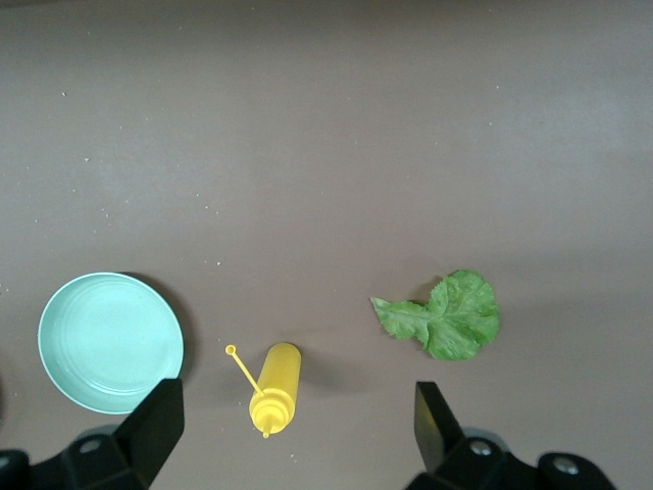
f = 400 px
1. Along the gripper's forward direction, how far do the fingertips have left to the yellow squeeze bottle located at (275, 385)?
Still 24.4 centimetres.
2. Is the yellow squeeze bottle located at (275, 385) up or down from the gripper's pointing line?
The gripper should go down.
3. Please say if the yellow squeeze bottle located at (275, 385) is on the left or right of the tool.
The answer is left.
